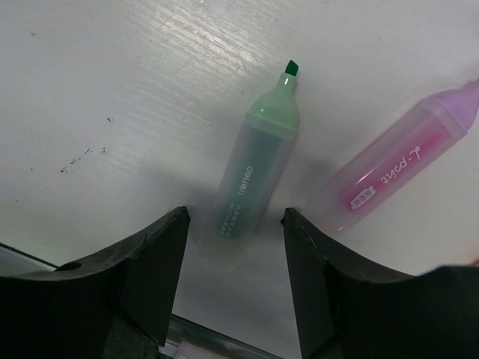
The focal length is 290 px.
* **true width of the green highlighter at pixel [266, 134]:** 1.0 in
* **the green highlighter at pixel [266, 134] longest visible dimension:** 4.3 in
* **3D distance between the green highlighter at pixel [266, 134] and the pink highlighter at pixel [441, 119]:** 3.0 in
